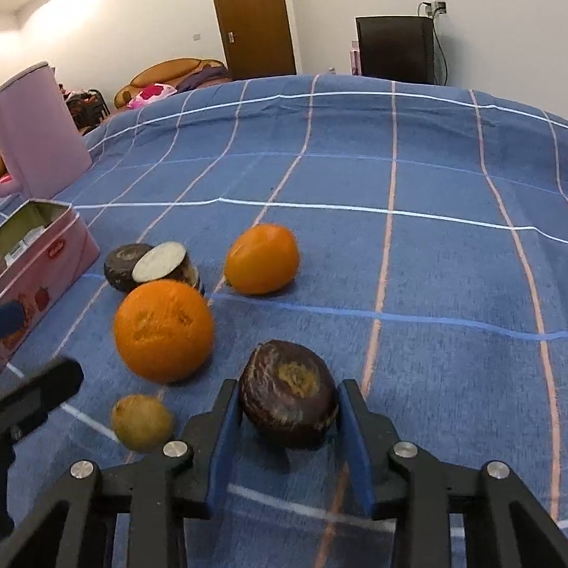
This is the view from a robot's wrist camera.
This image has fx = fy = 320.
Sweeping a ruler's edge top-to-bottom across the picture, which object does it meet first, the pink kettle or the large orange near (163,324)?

the pink kettle

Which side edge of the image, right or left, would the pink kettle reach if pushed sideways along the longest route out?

right

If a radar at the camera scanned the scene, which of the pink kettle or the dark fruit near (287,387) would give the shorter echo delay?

the dark fruit

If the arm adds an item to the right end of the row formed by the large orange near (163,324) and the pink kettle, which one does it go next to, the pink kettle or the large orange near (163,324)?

the large orange

